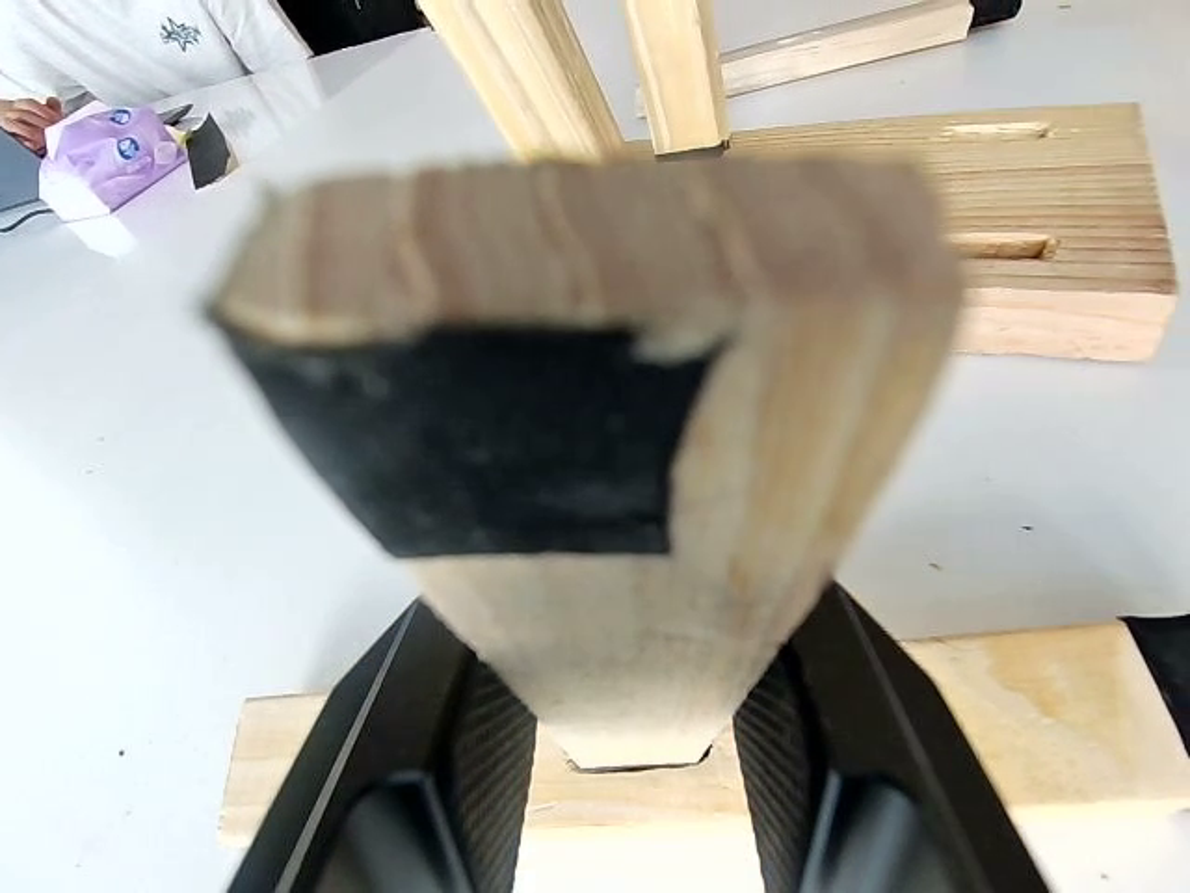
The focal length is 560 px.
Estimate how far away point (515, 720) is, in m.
0.074
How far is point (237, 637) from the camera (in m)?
0.183
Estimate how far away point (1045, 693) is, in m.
0.114
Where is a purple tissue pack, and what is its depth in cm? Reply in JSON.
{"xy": [105, 157], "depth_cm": 54.4}
